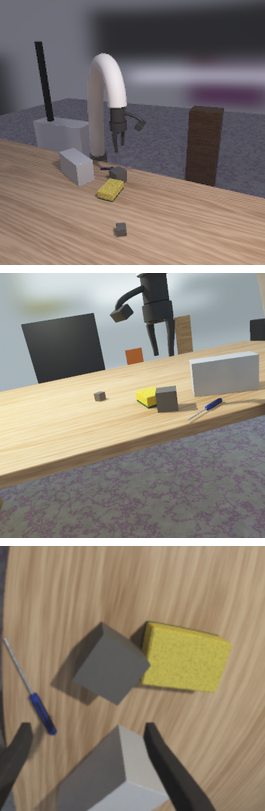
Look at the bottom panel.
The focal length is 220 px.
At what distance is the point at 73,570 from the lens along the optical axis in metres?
0.206

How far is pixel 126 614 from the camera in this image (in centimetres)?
23.7

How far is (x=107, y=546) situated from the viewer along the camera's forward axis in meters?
0.201

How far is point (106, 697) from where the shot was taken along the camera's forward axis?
0.218 m

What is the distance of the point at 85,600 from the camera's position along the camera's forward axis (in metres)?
0.223

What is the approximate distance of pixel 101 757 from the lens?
289 millimetres

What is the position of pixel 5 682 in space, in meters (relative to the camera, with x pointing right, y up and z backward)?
(-0.158, -0.003, -0.248)

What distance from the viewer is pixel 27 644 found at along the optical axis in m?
0.232

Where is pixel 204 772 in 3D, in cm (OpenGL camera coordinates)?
(14.5, -17.6, -39.2)

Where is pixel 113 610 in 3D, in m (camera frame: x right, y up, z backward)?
(-0.019, 0.073, -0.234)

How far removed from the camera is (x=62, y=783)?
345 mm

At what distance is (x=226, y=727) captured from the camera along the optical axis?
0.343 meters
